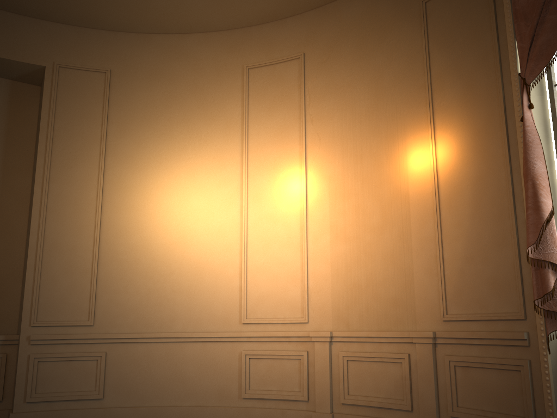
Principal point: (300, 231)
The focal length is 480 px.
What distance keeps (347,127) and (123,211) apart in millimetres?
2511

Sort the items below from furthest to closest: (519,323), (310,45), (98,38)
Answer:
(98,38) > (310,45) > (519,323)

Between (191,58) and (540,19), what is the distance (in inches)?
145

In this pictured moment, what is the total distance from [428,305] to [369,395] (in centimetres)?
96

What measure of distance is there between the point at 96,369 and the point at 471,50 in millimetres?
4509

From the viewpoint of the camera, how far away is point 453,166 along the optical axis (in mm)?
3871

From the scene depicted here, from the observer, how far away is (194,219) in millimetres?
5137

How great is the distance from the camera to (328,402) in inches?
170

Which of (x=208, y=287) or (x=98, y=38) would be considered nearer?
(x=208, y=287)

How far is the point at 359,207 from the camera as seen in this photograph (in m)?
4.50

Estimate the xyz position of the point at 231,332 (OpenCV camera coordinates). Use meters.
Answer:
(-0.70, 1.01, 4.85)

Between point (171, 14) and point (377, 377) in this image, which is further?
point (171, 14)

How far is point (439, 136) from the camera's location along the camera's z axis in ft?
13.2

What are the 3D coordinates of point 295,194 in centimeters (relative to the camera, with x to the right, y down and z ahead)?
(-6, -37, 489)

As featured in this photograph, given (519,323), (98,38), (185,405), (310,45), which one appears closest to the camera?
(519,323)

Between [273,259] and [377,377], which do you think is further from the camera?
[273,259]

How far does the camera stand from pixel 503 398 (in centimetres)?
333

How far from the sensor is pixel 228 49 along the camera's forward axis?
5.46 m

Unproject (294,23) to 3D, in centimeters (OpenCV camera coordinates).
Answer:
(-7, -226, 525)

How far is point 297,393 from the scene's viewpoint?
14.8 feet

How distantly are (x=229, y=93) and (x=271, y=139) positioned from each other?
765 millimetres

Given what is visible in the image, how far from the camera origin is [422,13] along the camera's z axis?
4270 mm

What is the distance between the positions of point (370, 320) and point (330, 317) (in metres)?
0.41
